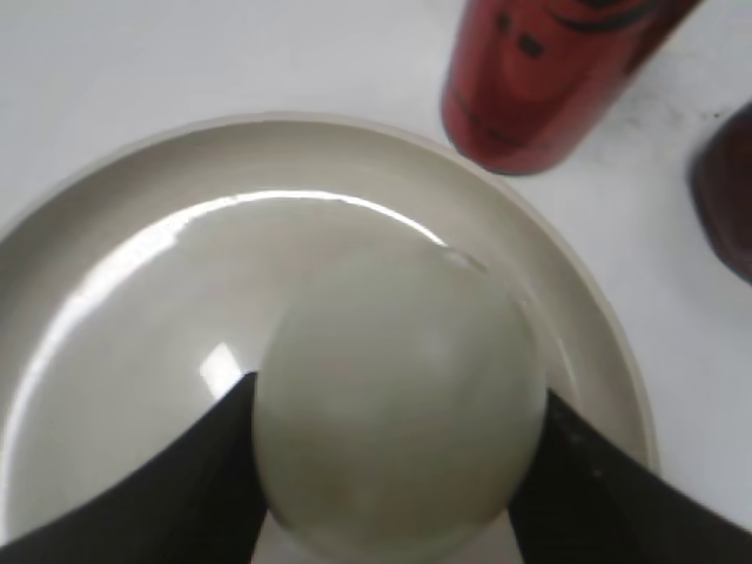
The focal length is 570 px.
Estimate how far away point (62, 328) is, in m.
0.17
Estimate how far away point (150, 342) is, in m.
0.17
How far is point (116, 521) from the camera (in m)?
0.07
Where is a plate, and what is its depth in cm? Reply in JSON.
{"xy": [106, 225], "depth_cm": 16.8}
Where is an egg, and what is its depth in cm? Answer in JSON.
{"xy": [401, 405], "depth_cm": 8.9}
